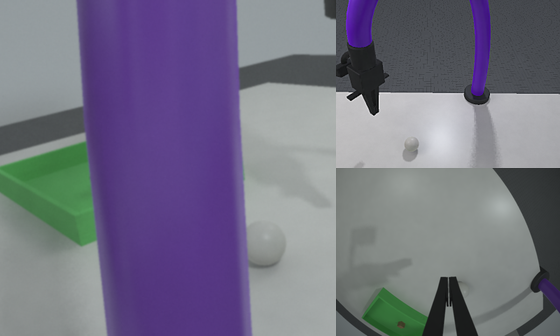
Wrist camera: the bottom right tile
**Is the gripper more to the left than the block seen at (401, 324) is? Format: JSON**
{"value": false}

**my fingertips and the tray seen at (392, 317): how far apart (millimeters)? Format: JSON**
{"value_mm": 363}

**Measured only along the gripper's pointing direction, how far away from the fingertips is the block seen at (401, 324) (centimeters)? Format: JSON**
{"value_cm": 7.9}

